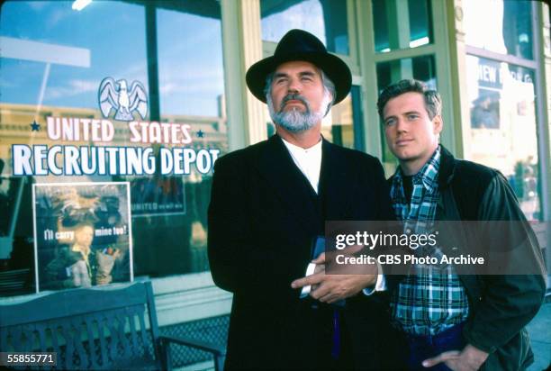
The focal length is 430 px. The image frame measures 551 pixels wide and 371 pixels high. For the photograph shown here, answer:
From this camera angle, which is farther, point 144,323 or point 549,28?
point 549,28

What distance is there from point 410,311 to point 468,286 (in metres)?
0.24

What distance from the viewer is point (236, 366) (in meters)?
1.57

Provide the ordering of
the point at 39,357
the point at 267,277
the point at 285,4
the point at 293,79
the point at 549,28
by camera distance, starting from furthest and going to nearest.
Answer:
the point at 549,28
the point at 285,4
the point at 39,357
the point at 293,79
the point at 267,277

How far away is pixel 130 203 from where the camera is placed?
2961mm

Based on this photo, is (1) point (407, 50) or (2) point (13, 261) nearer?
(2) point (13, 261)

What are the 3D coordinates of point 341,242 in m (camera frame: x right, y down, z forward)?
(0.24, 0.21, 1.54)

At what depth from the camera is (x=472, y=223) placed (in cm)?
168

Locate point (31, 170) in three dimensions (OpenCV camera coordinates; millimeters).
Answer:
(-1489, -91, 2609)

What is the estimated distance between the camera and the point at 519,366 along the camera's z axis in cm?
168

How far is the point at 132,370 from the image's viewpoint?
7.98ft

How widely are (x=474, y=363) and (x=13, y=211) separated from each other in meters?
2.56

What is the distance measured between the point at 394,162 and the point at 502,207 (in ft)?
9.46

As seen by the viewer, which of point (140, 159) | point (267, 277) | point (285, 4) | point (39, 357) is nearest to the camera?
point (267, 277)

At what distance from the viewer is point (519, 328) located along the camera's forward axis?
160 centimetres

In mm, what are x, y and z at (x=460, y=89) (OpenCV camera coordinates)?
(1765, -915, 4086)

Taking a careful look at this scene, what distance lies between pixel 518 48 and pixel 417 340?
473cm

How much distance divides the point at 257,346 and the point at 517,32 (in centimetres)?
527

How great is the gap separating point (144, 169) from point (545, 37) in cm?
515

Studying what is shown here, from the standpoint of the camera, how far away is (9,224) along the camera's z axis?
2.56 meters

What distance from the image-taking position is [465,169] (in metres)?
1.75

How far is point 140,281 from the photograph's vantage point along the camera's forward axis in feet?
9.61
